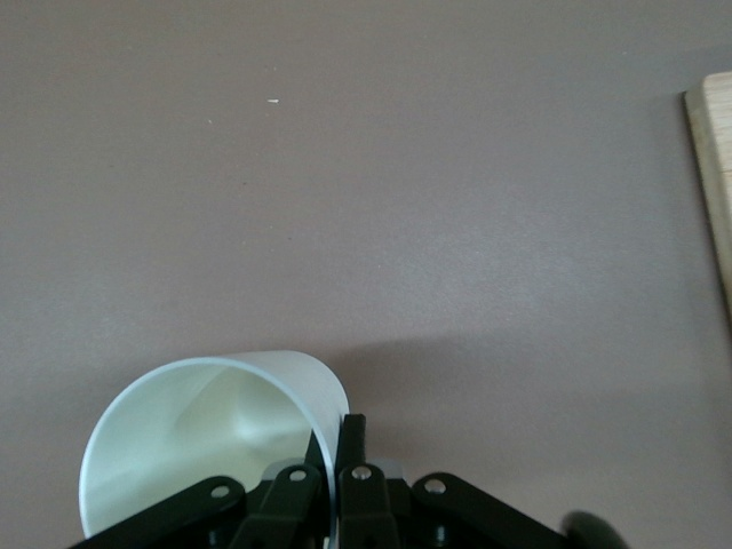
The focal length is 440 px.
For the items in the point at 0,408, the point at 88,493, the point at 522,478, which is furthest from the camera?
the point at 0,408

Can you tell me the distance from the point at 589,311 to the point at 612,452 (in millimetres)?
72

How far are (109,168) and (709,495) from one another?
36.9cm

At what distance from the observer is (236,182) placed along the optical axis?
25.3 cm

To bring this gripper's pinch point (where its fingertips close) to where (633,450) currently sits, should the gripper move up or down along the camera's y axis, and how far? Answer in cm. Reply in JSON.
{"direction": "down", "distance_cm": 2.9}

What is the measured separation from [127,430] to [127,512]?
0.028 meters

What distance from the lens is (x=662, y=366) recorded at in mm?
227

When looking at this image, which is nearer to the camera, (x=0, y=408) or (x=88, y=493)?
(x=88, y=493)

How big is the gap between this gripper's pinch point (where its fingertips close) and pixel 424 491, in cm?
6.2

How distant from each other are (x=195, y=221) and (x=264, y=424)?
122mm

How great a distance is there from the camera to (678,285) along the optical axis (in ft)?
0.756

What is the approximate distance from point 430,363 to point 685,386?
13.1cm

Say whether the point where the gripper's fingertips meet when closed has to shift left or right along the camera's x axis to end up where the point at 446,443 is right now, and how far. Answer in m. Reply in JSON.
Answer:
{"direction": "right", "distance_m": 0.051}

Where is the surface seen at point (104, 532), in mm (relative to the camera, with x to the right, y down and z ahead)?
(-57, 56, 95)

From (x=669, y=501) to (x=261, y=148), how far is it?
0.936 ft

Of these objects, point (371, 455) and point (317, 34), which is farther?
point (317, 34)

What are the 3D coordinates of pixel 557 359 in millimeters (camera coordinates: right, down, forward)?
(99, 44, 231)

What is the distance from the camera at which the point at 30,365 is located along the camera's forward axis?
0.820 feet

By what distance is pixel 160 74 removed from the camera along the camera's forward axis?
0.264 metres

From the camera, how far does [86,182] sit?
0.260 metres

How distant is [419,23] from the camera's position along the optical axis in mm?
256

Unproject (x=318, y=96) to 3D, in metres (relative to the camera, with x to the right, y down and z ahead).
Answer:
(-0.029, -0.104, 0.255)

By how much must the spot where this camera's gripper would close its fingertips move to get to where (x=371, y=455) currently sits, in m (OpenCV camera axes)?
(0.012, 0.035, 0.068)

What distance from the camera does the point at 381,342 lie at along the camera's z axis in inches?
9.37

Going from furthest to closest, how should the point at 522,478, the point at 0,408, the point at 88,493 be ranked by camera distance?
the point at 0,408
the point at 522,478
the point at 88,493

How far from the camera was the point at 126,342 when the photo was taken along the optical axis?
0.812 ft

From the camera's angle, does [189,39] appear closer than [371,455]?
No
